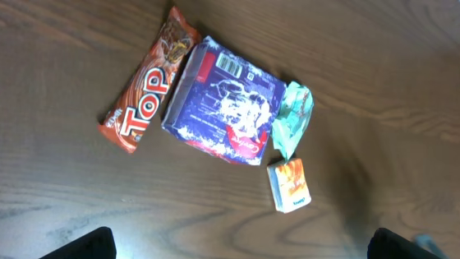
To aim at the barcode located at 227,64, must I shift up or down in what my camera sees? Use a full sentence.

In image space, the end effector points at the barcode located at 227,64 after moving up.

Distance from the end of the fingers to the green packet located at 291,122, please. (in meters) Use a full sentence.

The separation between the fingertips and the green packet located at 291,122 measures 0.304 m.

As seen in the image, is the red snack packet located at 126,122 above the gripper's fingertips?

Yes.

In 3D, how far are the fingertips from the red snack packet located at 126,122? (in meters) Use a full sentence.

The red snack packet located at 126,122 lies roughly 0.253 m from the fingertips.

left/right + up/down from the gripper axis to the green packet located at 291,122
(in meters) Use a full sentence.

Aligning the claw with the green packet located at 291,122 in the gripper frame takes 0.071 m right and 0.063 m down.

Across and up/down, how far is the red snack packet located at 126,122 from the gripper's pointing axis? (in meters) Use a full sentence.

Aligning the claw with the red snack packet located at 126,122 in gripper coordinates takes 0.130 m left and 0.034 m down.

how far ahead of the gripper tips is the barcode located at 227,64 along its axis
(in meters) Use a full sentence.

Depth-wise, along the approach, the barcode located at 227,64 lies in front of the fingers by 0.258 m.

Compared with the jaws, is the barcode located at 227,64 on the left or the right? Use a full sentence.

The side of the gripper that the barcode located at 227,64 is on is the left.

